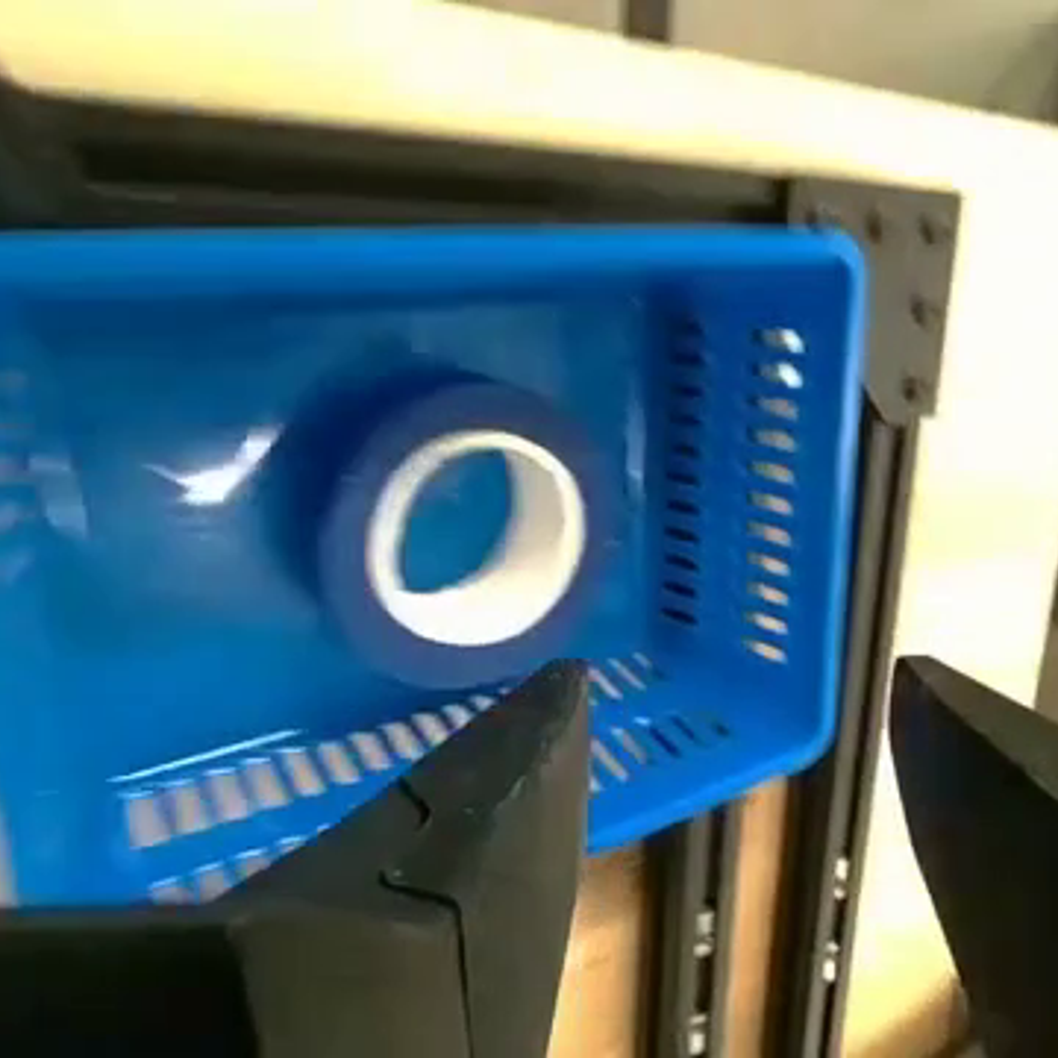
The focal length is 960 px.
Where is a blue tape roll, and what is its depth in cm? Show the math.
Position in the image: (454, 636)
Edges: (407, 683), (520, 393)
Size in pixels = sqrt((520 - 407)^2 + (683 - 393)^2) = 311 px
Real size ≈ 6.0 cm
Depth = focal length * real size / size in pixels = 960 * 6.0 / 311 = 18.5 cm
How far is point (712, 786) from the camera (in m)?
0.194
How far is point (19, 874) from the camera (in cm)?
13.0
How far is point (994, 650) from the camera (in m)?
0.340
